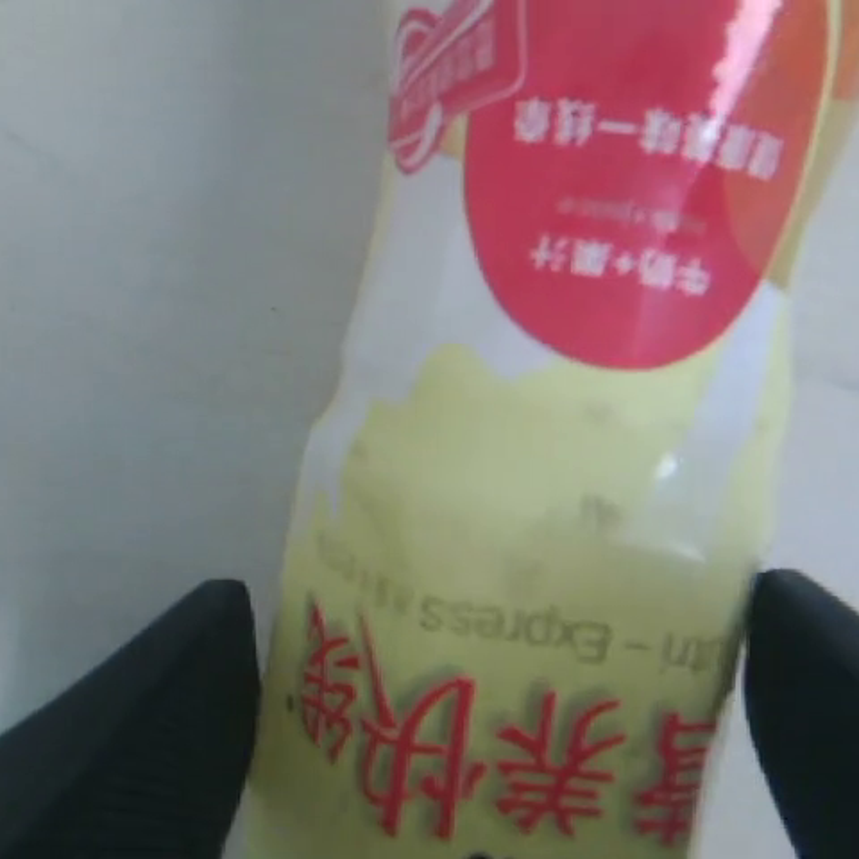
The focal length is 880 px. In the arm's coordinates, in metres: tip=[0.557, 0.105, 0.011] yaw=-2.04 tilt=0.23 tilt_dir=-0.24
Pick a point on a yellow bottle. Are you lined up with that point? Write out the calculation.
Yellow bottle: pixel (566, 500)
Going straight down, the gripper lands at: (502, 644)
Error right in the picture ~ 0.006 m
Error up in the picture ~ 0.028 m
Picture right, in the arm's axes = (cos(yaw), sin(yaw)) = (cos(-2.04), sin(-2.04)) = (-0.452, -0.892)
Picture up, in the arm's axes = (-sin(yaw), cos(yaw)) = (0.892, -0.452)
Move = error right * picture right + error up * picture up = 0.006 * (-0.452, -0.892) + 0.028 * (0.892, -0.452) = (0.022, -0.018) m
New position = tip + move = (0.557, 0.105) + (0.022, -0.018) = (0.579, 0.087) m
Distance to move = sqrt(0.022**2 + (-0.018)**2) = 0.028 m
Lined up (within 0.02 m)? 0.028 >= 0.02, so no
